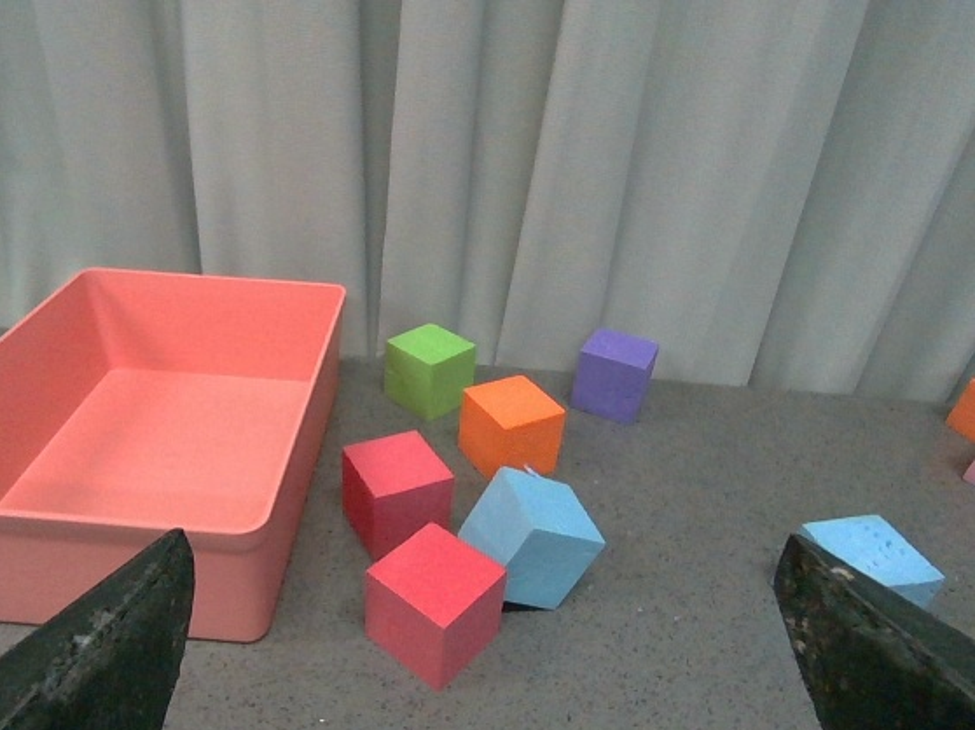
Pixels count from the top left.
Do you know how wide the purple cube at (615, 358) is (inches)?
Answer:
2.5
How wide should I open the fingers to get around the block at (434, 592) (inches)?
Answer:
3.3
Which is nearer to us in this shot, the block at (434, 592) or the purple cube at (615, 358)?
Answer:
block
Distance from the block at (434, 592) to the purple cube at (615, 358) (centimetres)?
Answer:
33.0
